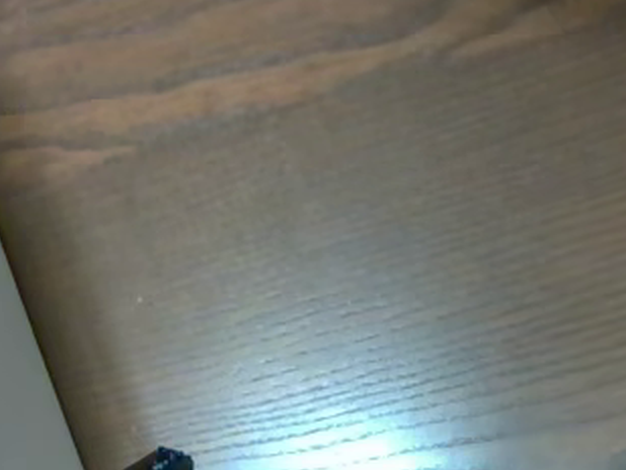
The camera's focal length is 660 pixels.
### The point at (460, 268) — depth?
27.2cm

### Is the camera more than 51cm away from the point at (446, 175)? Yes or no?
no

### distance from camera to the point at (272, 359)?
29.1cm

